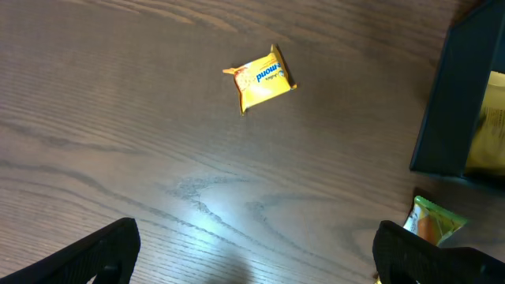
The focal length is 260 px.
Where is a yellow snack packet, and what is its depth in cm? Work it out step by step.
Location: (262, 77)
Edge pixels: (238, 89), (285, 66)
Apparent size = √((285 − 238)² + (89 − 66)²) = 52 px
Physical size ≈ 6.2 cm
Depth = focal length × physical size / apparent size = 260 × 6.2 / 52 = 31.0 cm
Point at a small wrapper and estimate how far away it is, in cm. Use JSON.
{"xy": [432, 222], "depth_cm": 27.7}
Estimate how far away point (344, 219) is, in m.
0.312
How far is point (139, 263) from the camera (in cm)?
33.2
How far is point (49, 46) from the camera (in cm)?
35.7
